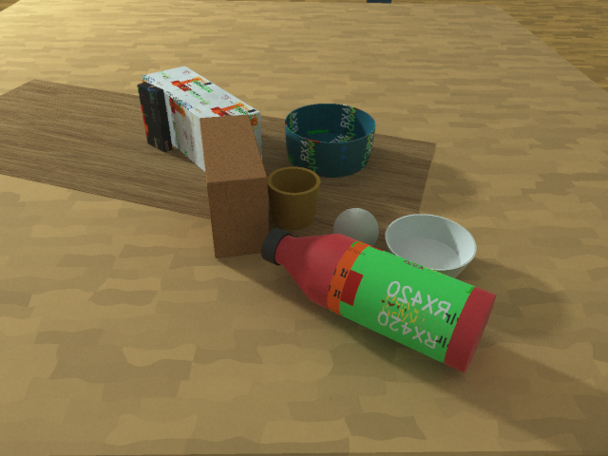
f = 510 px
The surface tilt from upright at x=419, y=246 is 90°.
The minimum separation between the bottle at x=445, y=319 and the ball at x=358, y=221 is 1.8 cm.
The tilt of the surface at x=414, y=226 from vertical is 20°.
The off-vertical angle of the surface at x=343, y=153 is 2°.
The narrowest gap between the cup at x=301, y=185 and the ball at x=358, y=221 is 3.1 cm.
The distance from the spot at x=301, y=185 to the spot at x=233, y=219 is 10.5 cm.
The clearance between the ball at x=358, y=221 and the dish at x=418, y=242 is 0.7 cm.
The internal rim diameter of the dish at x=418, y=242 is 7.7 cm.
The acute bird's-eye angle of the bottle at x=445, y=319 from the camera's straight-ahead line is 58°.
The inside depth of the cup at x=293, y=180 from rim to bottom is 3.6 cm.
